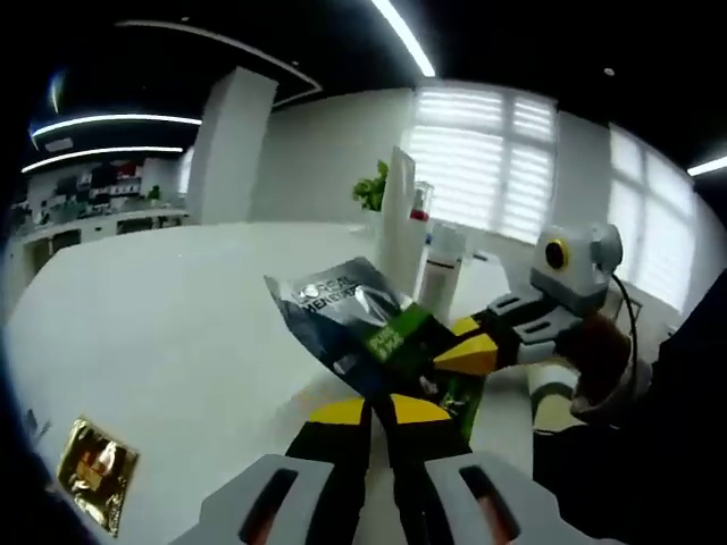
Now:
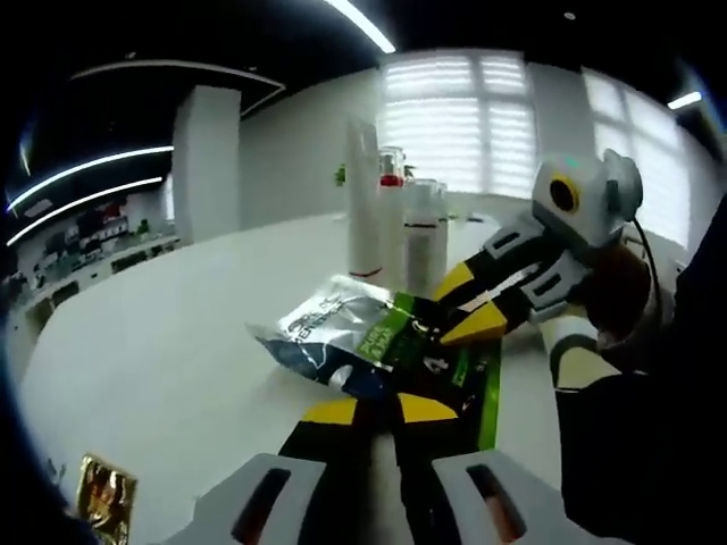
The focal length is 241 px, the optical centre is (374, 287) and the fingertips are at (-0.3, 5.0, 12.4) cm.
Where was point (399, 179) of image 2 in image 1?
[425, 215]
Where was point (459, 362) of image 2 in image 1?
[447, 391]
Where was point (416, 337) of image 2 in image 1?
[417, 352]
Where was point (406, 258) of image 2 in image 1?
[422, 291]
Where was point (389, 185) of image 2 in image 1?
[416, 218]
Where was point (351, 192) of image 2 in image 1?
[384, 222]
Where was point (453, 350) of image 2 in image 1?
[445, 377]
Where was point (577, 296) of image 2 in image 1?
[563, 348]
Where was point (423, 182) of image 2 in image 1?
[448, 225]
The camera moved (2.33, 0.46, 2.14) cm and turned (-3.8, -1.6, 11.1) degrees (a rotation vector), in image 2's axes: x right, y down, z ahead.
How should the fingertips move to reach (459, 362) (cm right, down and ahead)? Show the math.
Same point in image 1: (447, 391)
Lens distortion: too large to triangulate
Depth ≈ 14.5 cm
Right of the camera ≈ 5.5 cm
Down from the camera ≈ 4.9 cm
From the fingertips = (right, down, depth) - fingertips = (5.5, 4.9, 14.5) - (-0.3, 5.0, 12.4) = (5.8, -0.1, 2.1) cm
If I closed now, would that point be between the fingertips? no
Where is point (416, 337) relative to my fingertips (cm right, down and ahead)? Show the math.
Same point in image 1: (417, 352)
Lens distortion: too large to triangulate
Depth ≈ 16.1 cm
Right of the camera ≈ 2.8 cm
Down from the camera ≈ 3.5 cm
From the fingertips = (right, down, depth) - fingertips = (2.8, 3.5, 16.1) - (-0.3, 5.0, 12.4) = (3.1, -1.5, 3.7) cm
If I closed now, would that point be between the fingertips? no
